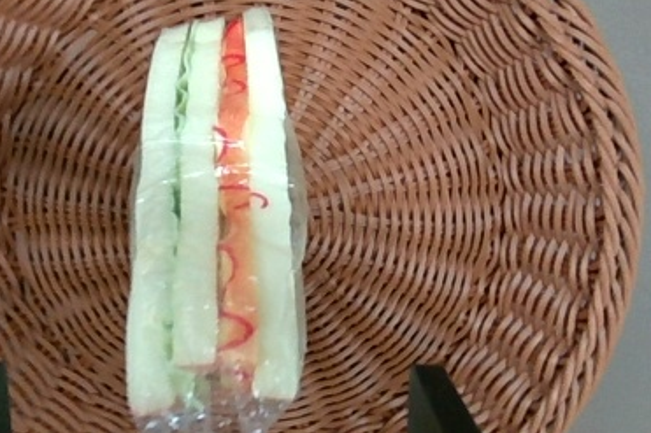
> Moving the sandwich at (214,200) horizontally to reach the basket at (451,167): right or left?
Right.
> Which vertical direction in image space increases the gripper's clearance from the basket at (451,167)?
Down.
